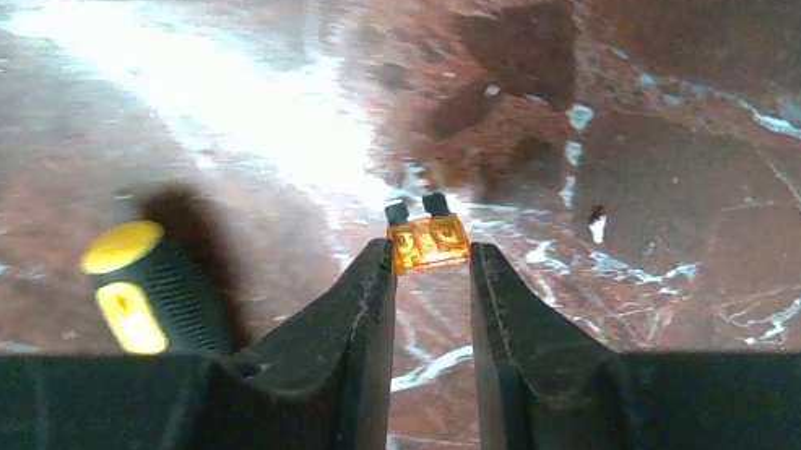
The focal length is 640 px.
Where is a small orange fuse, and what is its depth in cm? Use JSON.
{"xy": [432, 242], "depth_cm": 14.4}
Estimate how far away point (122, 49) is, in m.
0.146
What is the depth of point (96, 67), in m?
0.148
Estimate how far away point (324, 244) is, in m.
0.169
